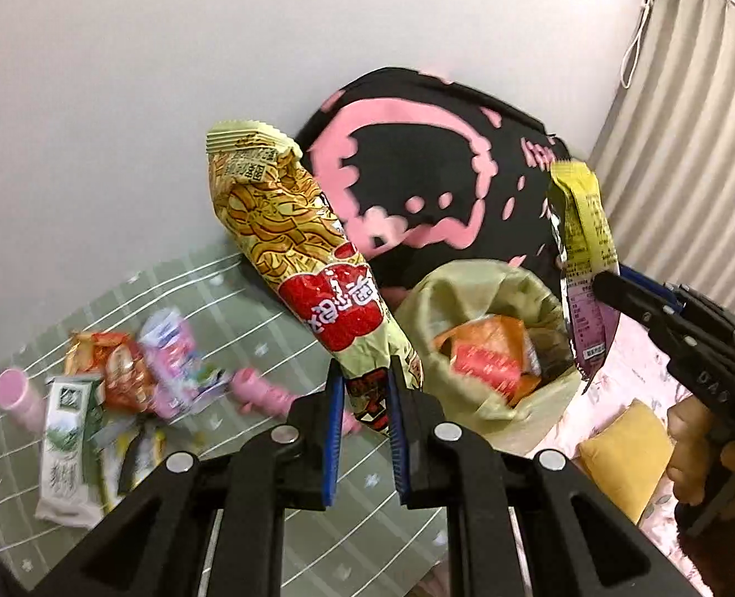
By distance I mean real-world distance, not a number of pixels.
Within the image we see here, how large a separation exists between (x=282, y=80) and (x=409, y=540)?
19.36 inches

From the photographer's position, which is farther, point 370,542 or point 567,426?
point 567,426

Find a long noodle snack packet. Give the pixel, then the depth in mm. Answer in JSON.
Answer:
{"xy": [305, 272], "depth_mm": 103}

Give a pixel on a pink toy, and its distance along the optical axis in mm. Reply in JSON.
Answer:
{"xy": [266, 394], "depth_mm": 335}

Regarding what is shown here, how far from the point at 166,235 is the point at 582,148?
1.770 metres

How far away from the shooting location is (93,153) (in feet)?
0.707

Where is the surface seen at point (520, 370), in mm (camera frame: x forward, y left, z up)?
(364, -179, -84)

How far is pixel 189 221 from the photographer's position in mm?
343

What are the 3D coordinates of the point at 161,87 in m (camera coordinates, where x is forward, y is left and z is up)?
(0.225, 0.188, 0.191)

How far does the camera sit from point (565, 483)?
5.8 centimetres

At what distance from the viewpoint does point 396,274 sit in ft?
1.493

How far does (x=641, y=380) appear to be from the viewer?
39.02 inches

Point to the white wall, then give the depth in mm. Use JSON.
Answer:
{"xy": [143, 72], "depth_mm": 202}

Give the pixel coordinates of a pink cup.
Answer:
[19, 396]

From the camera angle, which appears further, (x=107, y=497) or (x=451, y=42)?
(x=451, y=42)

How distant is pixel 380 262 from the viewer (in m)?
0.431

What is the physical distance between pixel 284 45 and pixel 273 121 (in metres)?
0.090

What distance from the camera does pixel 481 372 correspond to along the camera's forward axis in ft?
1.090

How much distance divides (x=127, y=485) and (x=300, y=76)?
45.2 cm

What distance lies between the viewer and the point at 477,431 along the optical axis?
11.31 inches

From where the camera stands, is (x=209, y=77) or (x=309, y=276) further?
(x=209, y=77)

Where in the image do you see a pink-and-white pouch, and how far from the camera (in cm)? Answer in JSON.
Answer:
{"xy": [171, 360], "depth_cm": 30.4}

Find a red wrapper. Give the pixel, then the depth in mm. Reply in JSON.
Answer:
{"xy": [116, 371], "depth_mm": 273}
